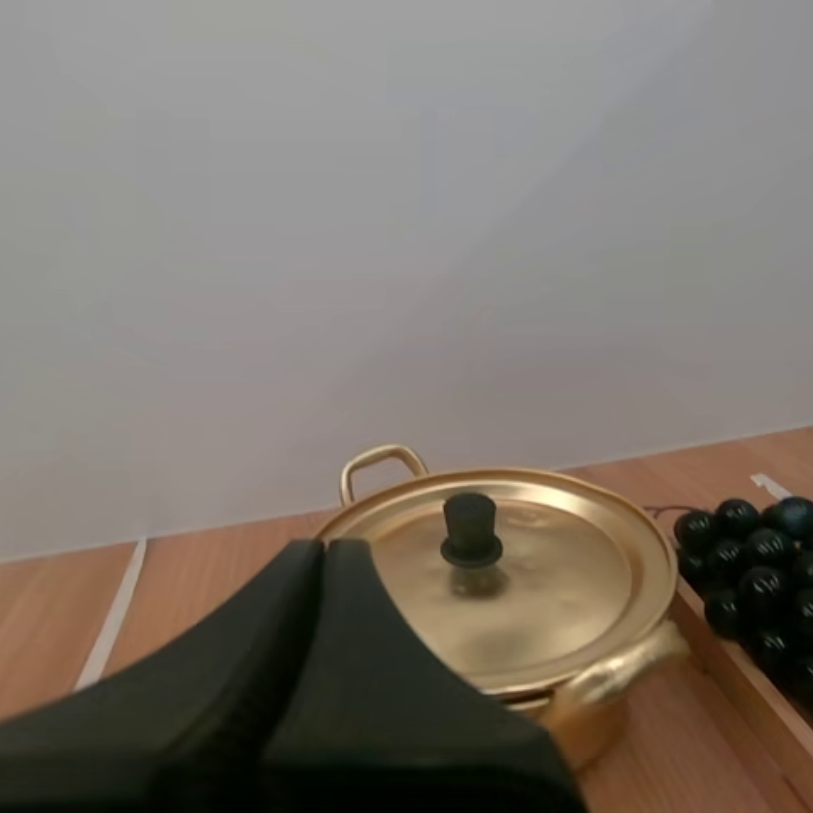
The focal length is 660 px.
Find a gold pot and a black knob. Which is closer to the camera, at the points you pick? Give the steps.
Gold pot: pixel (558, 625), depth: about 25.1 cm
Black knob: pixel (471, 546), depth: about 28.9 cm
Depths: 25.1 < 28.9
Answer: gold pot
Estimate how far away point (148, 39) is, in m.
0.376
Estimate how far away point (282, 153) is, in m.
0.409
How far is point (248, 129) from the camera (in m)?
0.402
